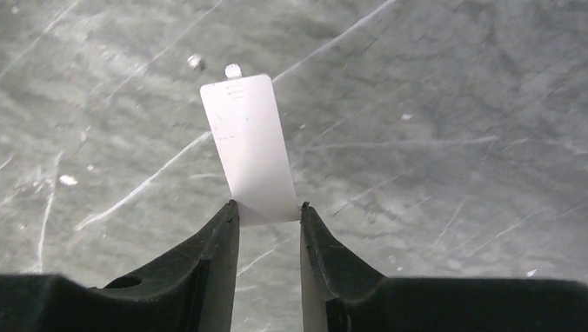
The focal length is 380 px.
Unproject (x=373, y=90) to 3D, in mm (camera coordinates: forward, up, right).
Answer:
(171, 34, 36)

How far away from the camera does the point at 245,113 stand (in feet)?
0.416

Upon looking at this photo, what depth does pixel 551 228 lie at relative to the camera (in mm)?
212

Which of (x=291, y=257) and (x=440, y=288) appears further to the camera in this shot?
(x=291, y=257)

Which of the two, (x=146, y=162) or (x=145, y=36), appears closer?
(x=145, y=36)

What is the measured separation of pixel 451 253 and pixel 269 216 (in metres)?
0.125

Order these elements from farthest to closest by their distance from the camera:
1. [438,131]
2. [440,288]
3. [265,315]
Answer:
[265,315] → [438,131] → [440,288]

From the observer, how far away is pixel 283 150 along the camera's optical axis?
136 millimetres

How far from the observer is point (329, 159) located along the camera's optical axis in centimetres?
18.7

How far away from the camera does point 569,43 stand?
16.2 cm

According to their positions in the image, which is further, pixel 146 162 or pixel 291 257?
pixel 291 257

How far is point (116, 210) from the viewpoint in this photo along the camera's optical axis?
20.1cm

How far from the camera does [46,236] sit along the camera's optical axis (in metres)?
0.209

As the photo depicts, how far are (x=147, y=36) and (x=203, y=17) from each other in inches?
1.01

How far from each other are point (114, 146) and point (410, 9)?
0.148m

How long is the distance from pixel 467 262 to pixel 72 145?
0.736ft

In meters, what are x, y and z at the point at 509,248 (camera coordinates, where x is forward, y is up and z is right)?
(0.218, -0.047, 0.123)

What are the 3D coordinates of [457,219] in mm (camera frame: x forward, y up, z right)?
(207, -29, 89)

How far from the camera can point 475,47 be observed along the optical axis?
16.2 centimetres

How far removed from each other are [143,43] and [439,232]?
0.178m

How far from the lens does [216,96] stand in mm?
123

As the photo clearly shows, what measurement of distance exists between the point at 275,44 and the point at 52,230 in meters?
0.162

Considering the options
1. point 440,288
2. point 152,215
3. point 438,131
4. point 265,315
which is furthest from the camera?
point 265,315
